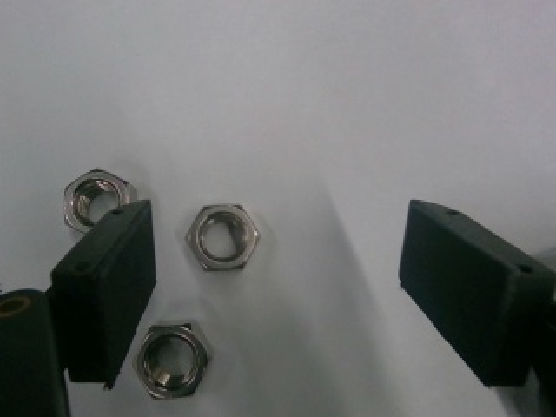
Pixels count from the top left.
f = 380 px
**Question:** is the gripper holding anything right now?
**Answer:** No, the jaws are open with nothing gripped between them.

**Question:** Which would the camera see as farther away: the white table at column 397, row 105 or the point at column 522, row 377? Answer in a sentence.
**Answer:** Measured from the camera, the farther of the white table at column 397, row 105 and the point at column 522, row 377 is the white table at column 397, row 105.

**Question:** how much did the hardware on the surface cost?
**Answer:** Can't tell from a photo.

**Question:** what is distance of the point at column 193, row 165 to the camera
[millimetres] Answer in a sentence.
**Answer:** The z-distance from the camera to the point at column 193, row 165 is 131 millimeters.

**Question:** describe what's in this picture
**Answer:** Three silver hex nuts lie on a plain whitish surface, with two black gripper jaws open at the left and right.

